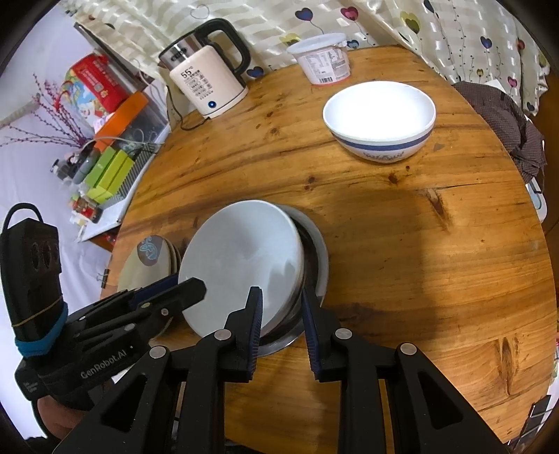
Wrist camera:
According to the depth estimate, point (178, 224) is 0.315 meters from the camera.
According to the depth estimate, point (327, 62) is 0.275 meters from the camera.
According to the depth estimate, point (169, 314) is 0.128 meters from the camera.
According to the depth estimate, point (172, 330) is 0.229 meters from the camera.
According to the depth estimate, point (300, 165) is 0.252 meters from the camera.
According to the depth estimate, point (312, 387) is 0.139 meters from the camera.
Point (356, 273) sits 0.168 meters from the camera.
